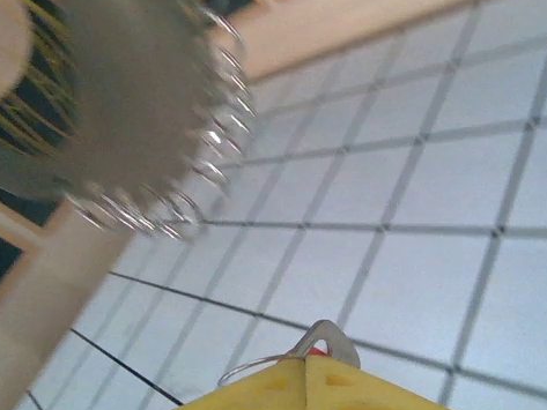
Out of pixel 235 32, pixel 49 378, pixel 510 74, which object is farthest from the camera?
pixel 235 32

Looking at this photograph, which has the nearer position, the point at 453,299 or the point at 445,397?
the point at 445,397

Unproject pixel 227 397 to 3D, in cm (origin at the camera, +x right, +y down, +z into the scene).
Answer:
(-0.7, 3.1, 7.3)

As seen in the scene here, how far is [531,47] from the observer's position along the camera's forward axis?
1.297 feet

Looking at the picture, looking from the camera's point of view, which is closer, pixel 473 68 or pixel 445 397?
pixel 445 397

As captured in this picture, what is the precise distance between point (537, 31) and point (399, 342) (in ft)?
1.02

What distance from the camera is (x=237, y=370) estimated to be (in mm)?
396

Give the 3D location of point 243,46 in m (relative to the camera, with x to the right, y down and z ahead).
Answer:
(-0.050, -0.267, 0.778)

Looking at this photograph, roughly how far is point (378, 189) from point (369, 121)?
112 millimetres

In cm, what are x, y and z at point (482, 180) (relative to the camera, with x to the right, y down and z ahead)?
(16.0, -1.9, 34.2)

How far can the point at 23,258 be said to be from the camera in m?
0.72

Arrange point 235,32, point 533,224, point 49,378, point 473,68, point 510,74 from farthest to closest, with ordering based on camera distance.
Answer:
1. point 235,32
2. point 49,378
3. point 473,68
4. point 510,74
5. point 533,224

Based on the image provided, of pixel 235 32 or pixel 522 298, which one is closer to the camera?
pixel 522 298

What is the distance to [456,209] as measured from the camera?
0.34 metres

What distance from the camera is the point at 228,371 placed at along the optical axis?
40.4cm

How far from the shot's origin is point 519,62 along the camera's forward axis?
1.290 ft

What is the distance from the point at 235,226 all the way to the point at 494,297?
337 millimetres

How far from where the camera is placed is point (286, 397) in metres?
0.07

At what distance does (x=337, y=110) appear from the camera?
567 millimetres

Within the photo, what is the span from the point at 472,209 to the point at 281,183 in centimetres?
25.6

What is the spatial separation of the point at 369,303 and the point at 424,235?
6.8 centimetres

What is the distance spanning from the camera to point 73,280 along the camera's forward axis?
767mm

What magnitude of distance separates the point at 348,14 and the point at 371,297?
442 millimetres
